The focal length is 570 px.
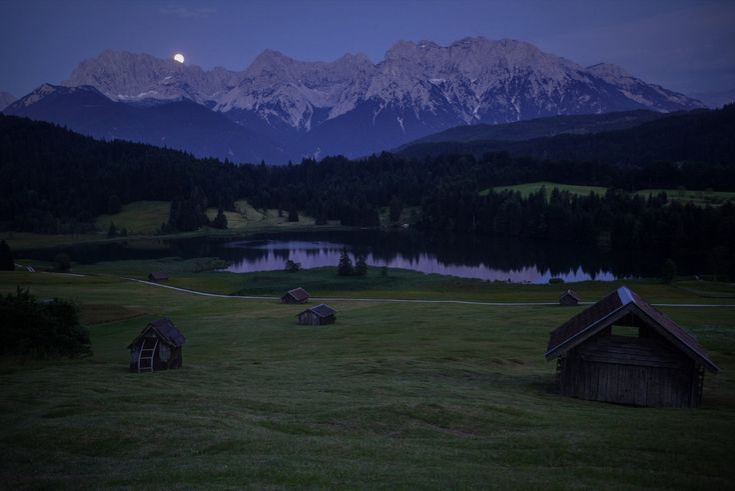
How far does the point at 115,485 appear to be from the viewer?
15547 millimetres

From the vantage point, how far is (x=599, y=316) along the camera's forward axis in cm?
2892

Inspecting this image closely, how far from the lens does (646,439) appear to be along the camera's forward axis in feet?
65.7

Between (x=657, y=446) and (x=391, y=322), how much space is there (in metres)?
47.1

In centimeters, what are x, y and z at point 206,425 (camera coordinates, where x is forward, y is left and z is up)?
(2212, 625, -697)

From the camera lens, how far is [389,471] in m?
16.6

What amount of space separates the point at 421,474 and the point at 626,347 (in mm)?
16920

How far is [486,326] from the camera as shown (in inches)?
2382

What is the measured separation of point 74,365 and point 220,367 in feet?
33.4

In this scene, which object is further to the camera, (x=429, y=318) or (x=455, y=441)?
(x=429, y=318)

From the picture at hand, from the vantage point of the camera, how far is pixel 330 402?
87.9 ft

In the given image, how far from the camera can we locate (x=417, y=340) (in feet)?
175

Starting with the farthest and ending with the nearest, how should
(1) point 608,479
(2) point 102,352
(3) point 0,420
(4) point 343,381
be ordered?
1. (2) point 102,352
2. (4) point 343,381
3. (3) point 0,420
4. (1) point 608,479

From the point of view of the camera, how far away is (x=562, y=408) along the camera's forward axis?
26172mm

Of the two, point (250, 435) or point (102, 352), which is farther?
point (102, 352)

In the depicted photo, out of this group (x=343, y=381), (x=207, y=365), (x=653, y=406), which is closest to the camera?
(x=653, y=406)

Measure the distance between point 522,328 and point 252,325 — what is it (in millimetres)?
30552

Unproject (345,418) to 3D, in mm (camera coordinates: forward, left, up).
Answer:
(23578, 928, -7136)

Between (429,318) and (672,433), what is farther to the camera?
(429,318)

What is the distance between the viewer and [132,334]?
62.1 m

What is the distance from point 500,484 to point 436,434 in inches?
240

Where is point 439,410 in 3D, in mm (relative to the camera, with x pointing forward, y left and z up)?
(24250, -3076, -7000)

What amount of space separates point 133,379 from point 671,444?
95.7 feet
